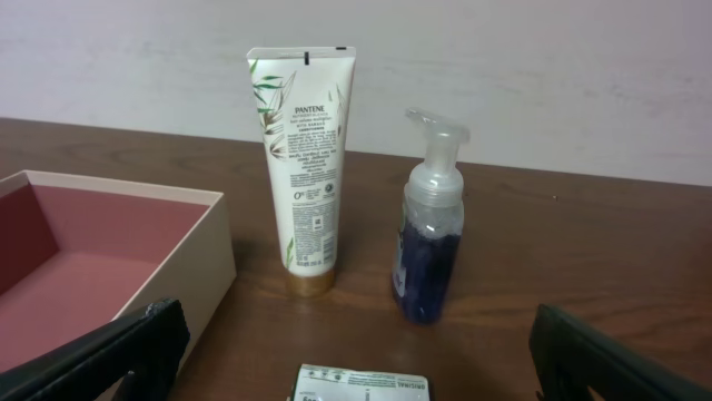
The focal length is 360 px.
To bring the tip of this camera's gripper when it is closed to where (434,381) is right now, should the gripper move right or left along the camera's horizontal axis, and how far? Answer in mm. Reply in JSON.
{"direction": "right", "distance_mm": 61}

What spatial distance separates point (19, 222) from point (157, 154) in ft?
0.903

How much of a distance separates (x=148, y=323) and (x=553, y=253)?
429mm

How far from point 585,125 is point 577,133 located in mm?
15

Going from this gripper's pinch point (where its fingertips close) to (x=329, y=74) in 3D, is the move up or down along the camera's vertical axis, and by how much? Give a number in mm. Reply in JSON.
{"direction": "up", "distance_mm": 119}

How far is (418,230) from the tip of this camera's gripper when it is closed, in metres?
0.185

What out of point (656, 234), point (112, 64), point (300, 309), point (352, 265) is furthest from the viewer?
point (112, 64)

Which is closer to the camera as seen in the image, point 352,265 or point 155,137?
point 352,265

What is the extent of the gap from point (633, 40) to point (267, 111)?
52.4 cm

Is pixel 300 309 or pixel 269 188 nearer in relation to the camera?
pixel 300 309

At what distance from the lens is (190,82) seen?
60.0cm

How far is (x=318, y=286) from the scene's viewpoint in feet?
1.079

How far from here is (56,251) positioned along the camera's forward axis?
35.9 centimetres

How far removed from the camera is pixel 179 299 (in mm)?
250

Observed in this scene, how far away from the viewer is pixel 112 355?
0.070m

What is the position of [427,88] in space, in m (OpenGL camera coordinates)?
(0.115, 0.169, -0.554)

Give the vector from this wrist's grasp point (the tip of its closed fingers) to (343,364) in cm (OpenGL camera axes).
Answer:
(-0.7, -9.2, -18.0)

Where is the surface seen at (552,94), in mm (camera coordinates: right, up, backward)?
(298, 156, -535)

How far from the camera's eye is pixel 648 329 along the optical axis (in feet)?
1.051

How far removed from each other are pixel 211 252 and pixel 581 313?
13.21 inches

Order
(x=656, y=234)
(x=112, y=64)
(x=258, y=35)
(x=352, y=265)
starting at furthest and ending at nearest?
(x=112, y=64), (x=258, y=35), (x=656, y=234), (x=352, y=265)

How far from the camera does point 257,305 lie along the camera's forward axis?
32.1cm

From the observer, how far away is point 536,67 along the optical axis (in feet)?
1.702

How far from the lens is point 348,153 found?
621 millimetres

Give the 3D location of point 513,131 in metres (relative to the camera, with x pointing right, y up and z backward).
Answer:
(0.256, 0.106, -0.572)

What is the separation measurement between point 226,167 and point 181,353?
0.486 metres

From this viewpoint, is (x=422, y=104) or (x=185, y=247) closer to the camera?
(x=185, y=247)
